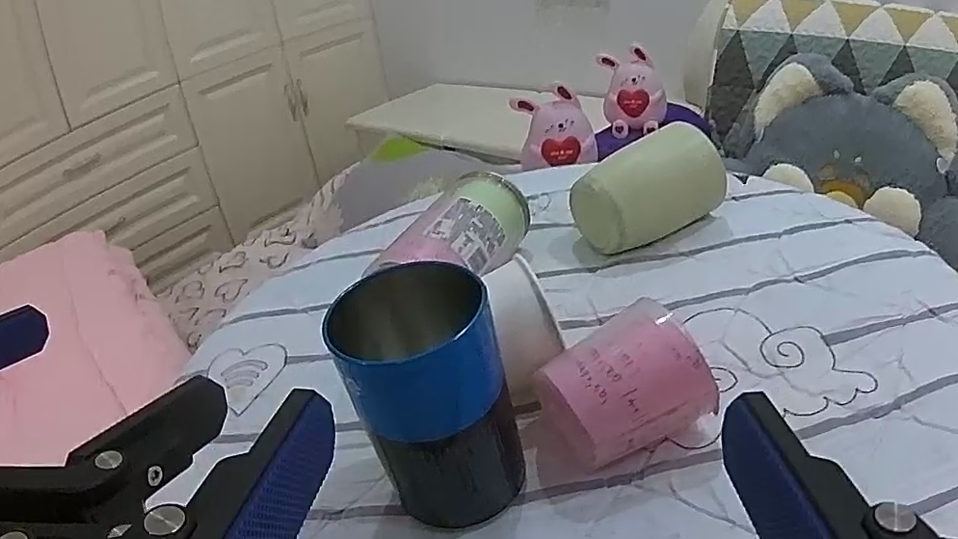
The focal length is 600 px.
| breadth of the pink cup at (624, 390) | 7 cm |
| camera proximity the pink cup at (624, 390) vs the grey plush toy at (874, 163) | The pink cup |
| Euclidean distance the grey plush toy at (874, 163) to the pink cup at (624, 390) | 74 cm |
